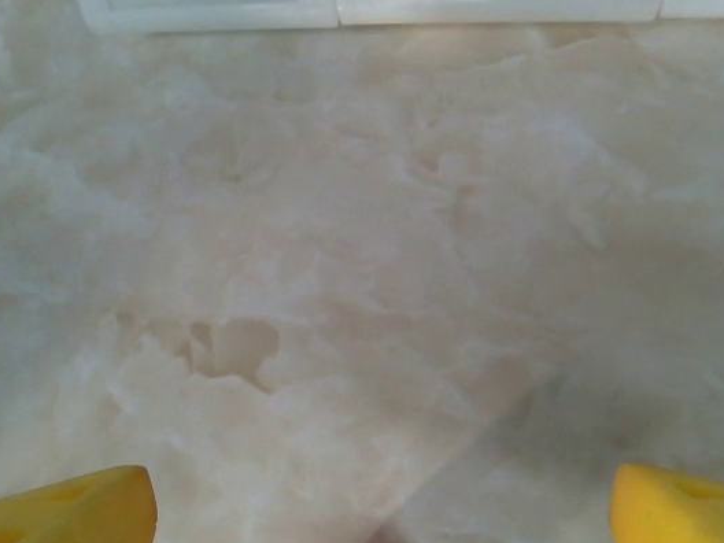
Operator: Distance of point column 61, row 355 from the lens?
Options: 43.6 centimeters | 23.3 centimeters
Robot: 23.3 centimeters
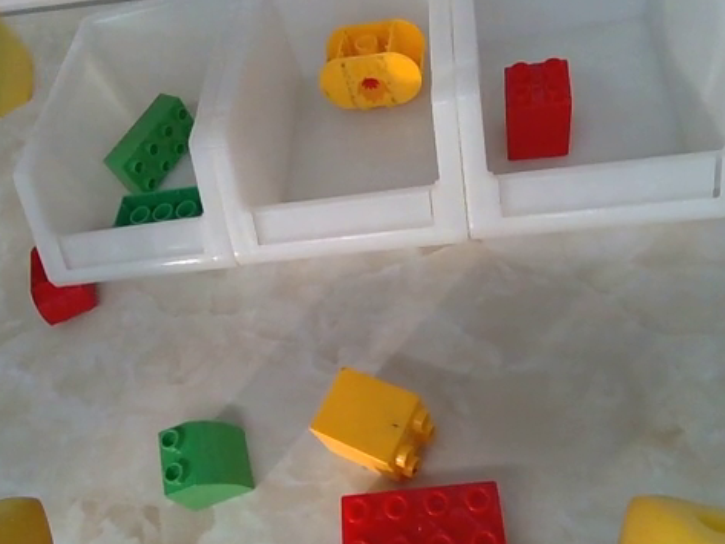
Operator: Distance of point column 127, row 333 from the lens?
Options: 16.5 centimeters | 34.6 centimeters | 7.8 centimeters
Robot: 34.6 centimeters
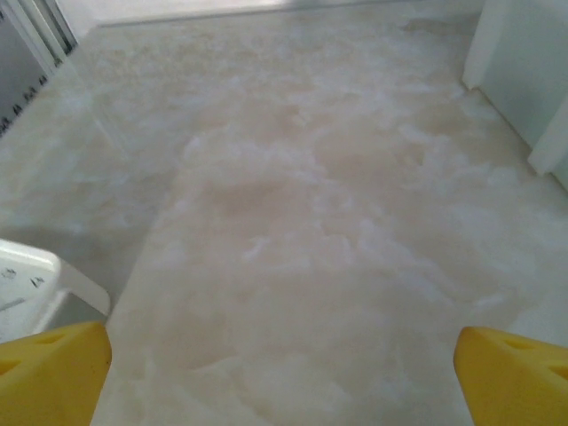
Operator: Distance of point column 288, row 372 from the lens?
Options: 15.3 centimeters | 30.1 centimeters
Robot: 15.3 centimeters
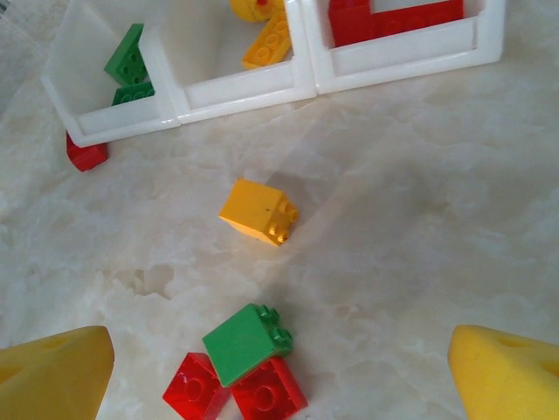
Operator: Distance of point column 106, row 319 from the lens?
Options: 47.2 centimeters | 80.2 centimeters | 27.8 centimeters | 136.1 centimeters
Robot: 27.8 centimeters
